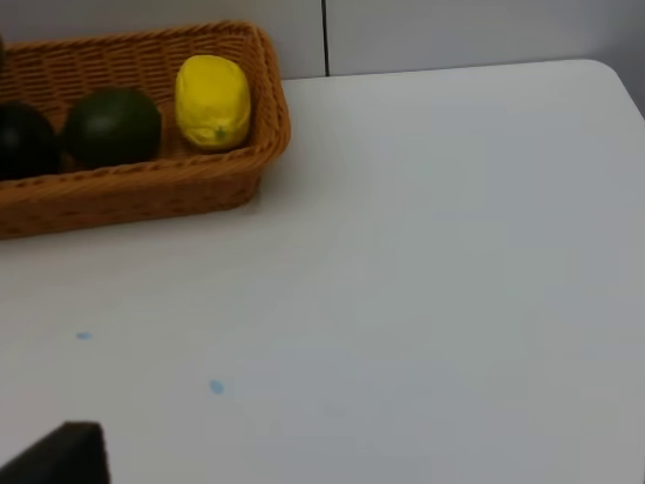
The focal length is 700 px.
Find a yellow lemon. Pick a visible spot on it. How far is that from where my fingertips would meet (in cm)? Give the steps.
Where the fingertips would meet: pixel (382, 453), depth ≈ 12.0 cm
Yellow lemon: pixel (214, 107), depth ≈ 53.9 cm
Forward = object depth - fingertip depth = 53.9 - 12.0 = 41.9 cm
Right of the fingertips ≈ -11.2 cm
Down from the fingertips ≈ -15.5 cm
Distance = √(forward² + right² + down²) = √(41.9² + (-11.2)² + (-15.5)²) = 46.1 cm
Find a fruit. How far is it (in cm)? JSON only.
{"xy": [113, 128], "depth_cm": 52.1}
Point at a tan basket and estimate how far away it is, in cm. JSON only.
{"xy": [47, 75], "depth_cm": 59.8}
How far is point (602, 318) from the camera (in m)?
0.477
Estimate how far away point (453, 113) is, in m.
0.640
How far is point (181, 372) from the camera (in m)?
0.455
